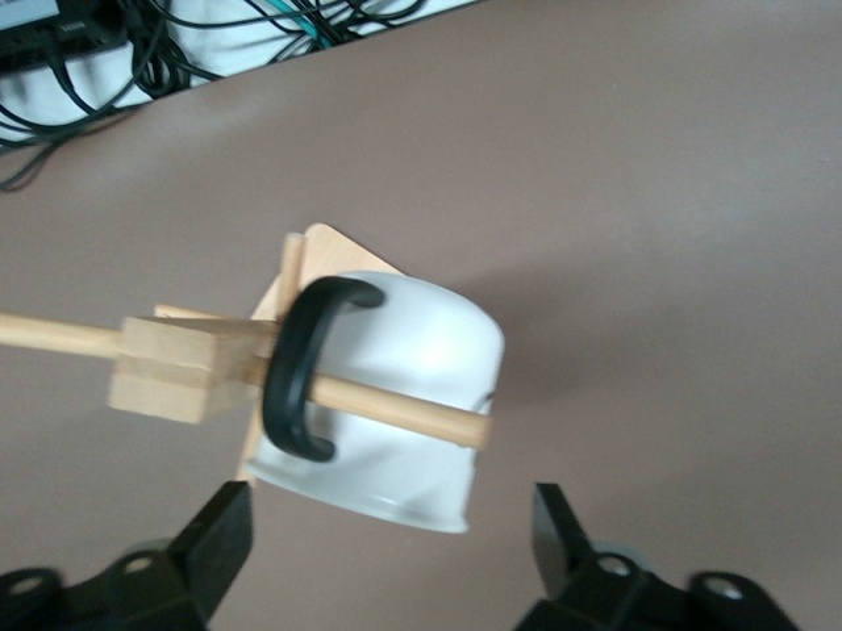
1. left/right distance from the fingertips to the black handle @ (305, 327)
A: 2.5 centimetres to the left
B: 2.5 centimetres to the right
A: 2.5 centimetres to the left
2. What up/down adjustment of the end effector, in its own frame, centers it on the black handle?
A: 6.1 centimetres up
B: 6.1 centimetres down
A: 6.1 centimetres up
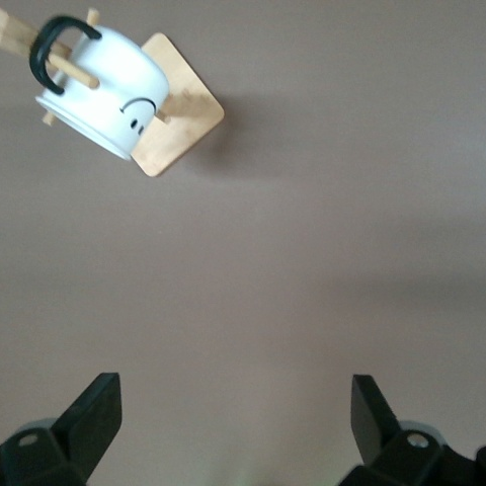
3. left/right distance from the fingertips to the cup
A: 11.9 centimetres to the left
B: 11.9 centimetres to the right
A: 11.9 centimetres to the left
4. What up/down adjustment of the end effector, in its own frame, centers it on the black handle?
A: 21.8 centimetres down
B: 21.8 centimetres up
B: 21.8 centimetres up
